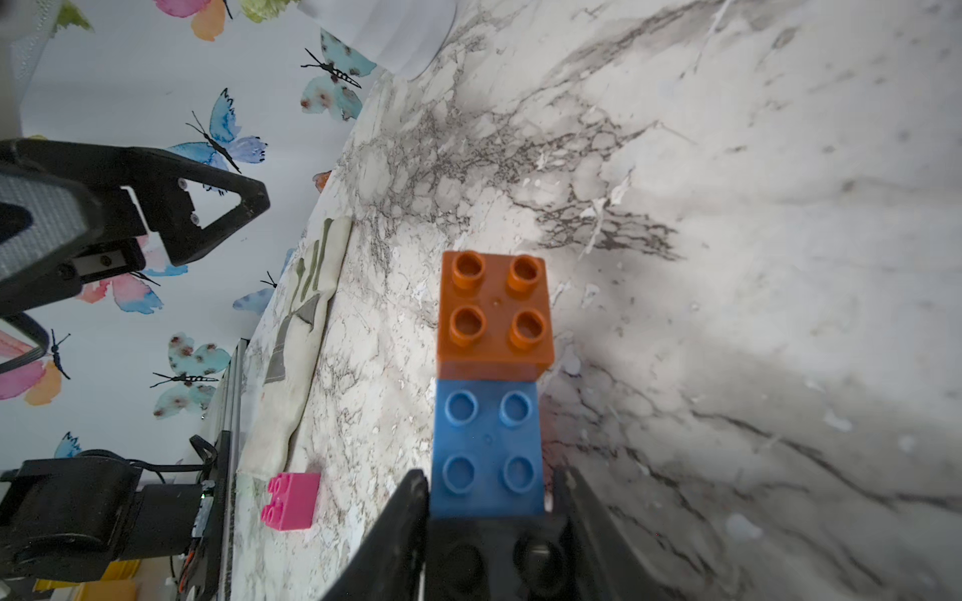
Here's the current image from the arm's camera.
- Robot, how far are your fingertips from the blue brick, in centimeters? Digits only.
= 2.7
